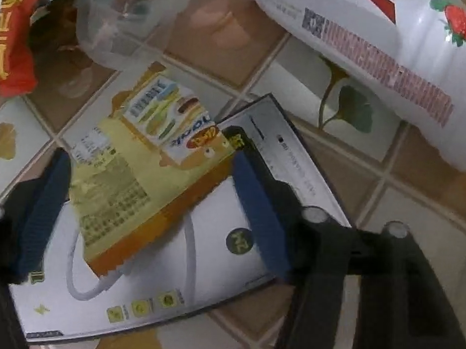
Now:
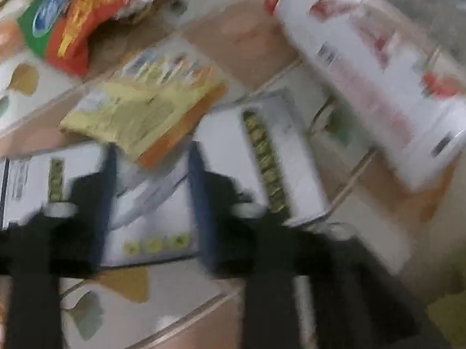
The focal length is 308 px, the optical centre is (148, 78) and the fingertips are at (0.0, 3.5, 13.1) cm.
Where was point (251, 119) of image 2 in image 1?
[239, 136]
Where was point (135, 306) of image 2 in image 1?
out of view
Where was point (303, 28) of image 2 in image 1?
out of view
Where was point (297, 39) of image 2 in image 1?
[275, 11]
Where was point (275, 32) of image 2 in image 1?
[252, 8]
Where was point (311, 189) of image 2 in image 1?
[330, 201]
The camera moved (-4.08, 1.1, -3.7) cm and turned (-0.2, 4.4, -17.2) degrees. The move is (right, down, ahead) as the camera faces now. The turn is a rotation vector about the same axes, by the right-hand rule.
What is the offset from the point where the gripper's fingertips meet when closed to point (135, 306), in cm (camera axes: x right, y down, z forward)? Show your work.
In image 1: out of view, so can't triangulate
Depth ≈ 13.5 cm
Right of the camera ≈ -0.7 cm
Down from the camera ≈ 12.6 cm
From the fingertips = (right, down, depth) - fingertips = (-0.7, 12.6, 13.5) - (0.0, 3.5, 13.1) = (-0.7, 9.1, 0.4) cm
Is that point where the fingertips would close? no
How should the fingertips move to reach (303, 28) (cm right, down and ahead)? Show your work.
In image 1: out of view, so can't triangulate
Depth ≈ 19.9 cm
Right of the camera ≈ 11.2 cm
Down from the camera ≈ -3.7 cm
From the fingertips = (right, down, depth) - fingertips = (11.2, -3.7, 19.9) - (0.0, 3.5, 13.1) = (11.2, -7.2, 6.8) cm
Is that point where the fingertips would close? no
